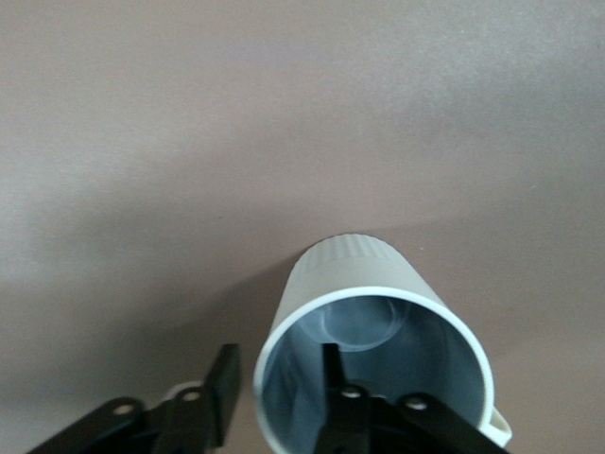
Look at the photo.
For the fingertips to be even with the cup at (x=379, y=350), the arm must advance 2 in.
